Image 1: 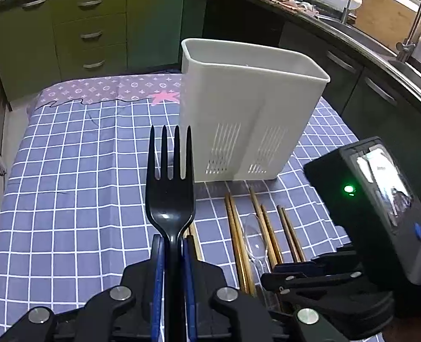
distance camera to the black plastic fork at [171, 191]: 14.1 centimetres.
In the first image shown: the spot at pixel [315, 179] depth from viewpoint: 13.0 centimetres.
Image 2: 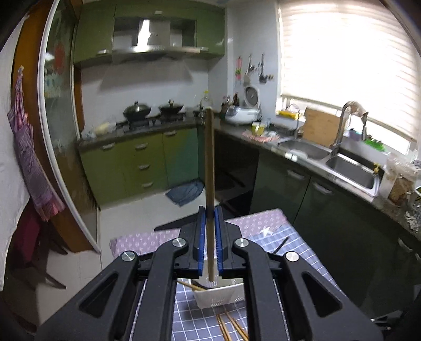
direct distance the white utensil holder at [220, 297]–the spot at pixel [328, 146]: 125.2 centimetres.
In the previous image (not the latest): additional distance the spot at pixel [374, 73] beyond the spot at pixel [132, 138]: 34.2 centimetres.
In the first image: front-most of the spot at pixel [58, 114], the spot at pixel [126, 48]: The spot at pixel [58, 114].
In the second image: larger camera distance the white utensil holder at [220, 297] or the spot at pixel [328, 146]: The spot at pixel [328, 146].
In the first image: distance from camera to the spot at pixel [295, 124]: 26.9 centimetres.
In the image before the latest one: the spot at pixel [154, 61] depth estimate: 176.4 centimetres.
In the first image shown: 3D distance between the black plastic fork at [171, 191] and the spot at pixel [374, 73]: 86.6 centimetres.
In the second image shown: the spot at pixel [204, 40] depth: 142.6 centimetres.
